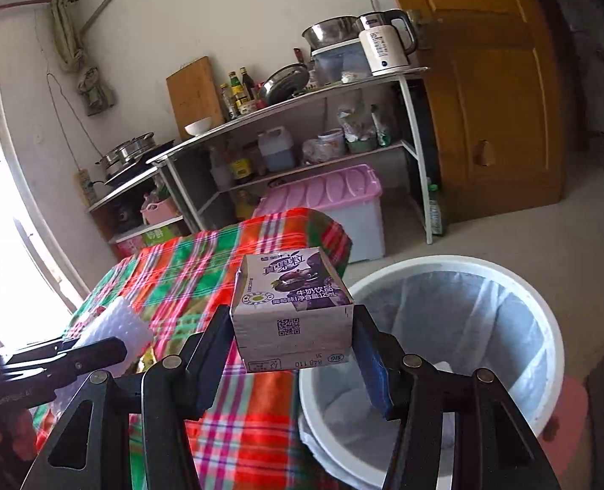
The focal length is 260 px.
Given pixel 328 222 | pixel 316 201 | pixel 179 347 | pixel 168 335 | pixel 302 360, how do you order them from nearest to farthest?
pixel 302 360 → pixel 179 347 → pixel 168 335 → pixel 328 222 → pixel 316 201

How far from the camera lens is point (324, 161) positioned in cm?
116.8

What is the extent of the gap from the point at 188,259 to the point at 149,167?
855 millimetres

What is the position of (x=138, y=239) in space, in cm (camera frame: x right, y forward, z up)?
(-94.1, 130.3, 3.4)

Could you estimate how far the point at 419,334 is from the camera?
29.9 cm

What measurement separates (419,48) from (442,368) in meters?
1.05

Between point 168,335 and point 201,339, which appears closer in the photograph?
point 201,339

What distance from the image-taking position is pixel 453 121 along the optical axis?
0.86 metres

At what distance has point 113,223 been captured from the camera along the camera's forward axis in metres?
1.32

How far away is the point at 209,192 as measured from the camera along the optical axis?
1267mm

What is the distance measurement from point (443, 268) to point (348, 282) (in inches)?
30.46

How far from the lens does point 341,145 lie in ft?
3.79

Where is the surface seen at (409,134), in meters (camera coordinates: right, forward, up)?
(0.481, 1.016, 0.486)

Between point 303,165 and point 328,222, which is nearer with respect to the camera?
point 328,222

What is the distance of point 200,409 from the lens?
6.1cm

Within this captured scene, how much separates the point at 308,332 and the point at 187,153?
4.200 ft

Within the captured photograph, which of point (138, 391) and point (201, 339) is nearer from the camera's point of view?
point (138, 391)

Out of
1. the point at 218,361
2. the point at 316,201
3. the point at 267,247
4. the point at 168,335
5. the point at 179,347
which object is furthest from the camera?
the point at 316,201

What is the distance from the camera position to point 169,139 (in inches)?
53.26

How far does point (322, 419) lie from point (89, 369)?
0.17 m

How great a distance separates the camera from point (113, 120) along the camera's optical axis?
1284 mm

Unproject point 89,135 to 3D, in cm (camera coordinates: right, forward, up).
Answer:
(-136.4, 115.8, 72.2)

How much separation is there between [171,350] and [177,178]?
3.135 feet
